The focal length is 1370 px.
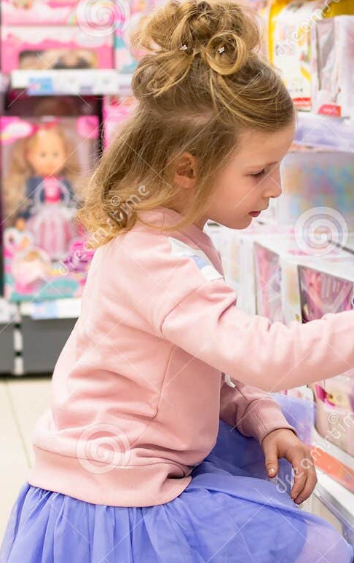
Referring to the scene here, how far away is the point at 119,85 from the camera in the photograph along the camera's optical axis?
145 inches

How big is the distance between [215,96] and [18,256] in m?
2.16

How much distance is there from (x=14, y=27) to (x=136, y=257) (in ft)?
7.01

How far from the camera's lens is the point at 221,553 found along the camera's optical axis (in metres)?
1.65

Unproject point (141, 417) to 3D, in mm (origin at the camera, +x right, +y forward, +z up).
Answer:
(-44, 1714, -171)

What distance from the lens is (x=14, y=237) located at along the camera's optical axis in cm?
376

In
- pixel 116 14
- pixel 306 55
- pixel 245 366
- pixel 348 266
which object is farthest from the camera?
pixel 116 14

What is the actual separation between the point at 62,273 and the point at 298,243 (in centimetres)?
151

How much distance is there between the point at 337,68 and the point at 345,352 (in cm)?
76

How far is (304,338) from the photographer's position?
1.57 meters

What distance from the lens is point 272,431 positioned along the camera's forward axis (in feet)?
6.14

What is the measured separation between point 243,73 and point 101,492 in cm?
55

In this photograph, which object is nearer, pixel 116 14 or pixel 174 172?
pixel 174 172

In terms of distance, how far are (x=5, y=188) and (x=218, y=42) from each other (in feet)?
6.85

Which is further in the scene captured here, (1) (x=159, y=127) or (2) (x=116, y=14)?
(2) (x=116, y=14)

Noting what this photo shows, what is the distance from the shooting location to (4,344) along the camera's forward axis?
149 inches

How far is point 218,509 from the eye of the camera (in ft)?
5.53

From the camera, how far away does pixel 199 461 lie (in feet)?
5.88

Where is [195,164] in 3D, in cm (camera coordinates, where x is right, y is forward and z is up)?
(2, 169, 14)

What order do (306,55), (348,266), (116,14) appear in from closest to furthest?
(348,266), (306,55), (116,14)

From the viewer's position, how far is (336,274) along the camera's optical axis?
1.93m

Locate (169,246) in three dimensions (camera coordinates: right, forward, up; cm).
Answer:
(-1, 166, 4)
